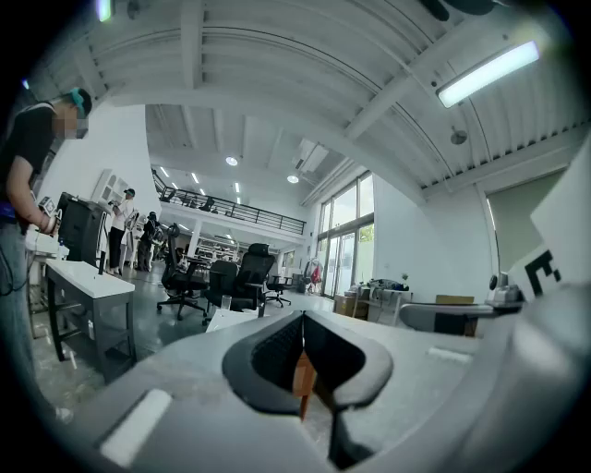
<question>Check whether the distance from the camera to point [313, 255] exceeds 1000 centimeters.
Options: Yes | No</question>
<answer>No</answer>
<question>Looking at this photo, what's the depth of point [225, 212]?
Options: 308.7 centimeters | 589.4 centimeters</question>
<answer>589.4 centimeters</answer>
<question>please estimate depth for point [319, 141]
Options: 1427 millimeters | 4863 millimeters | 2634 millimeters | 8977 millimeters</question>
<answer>1427 millimeters</answer>
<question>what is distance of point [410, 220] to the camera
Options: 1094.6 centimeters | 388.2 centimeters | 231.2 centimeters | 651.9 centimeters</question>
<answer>231.2 centimeters</answer>
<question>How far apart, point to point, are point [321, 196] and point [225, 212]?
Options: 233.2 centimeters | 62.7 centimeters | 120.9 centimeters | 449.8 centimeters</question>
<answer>449.8 centimeters</answer>
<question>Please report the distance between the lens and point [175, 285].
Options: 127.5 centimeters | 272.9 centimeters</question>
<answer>127.5 centimeters</answer>
